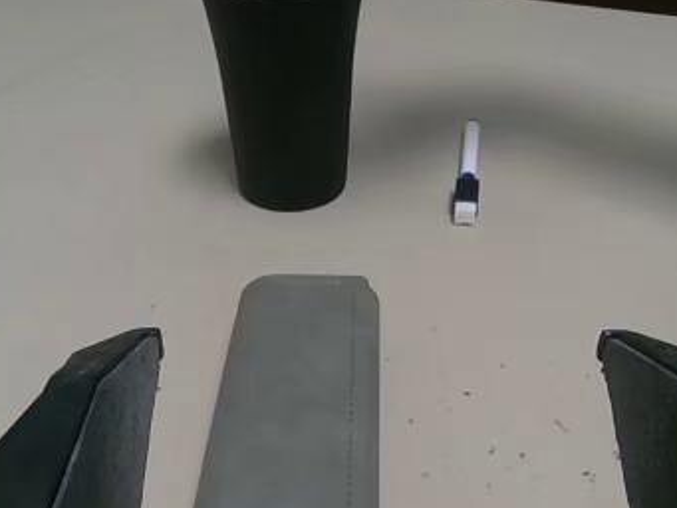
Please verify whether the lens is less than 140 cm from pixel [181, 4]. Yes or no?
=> yes
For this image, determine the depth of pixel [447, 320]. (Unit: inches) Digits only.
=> 13.5
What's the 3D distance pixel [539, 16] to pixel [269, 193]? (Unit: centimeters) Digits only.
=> 37.5
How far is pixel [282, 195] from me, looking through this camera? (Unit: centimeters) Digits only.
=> 41.3
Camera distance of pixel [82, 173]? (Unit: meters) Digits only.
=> 0.459
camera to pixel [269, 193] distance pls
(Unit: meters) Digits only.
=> 0.413
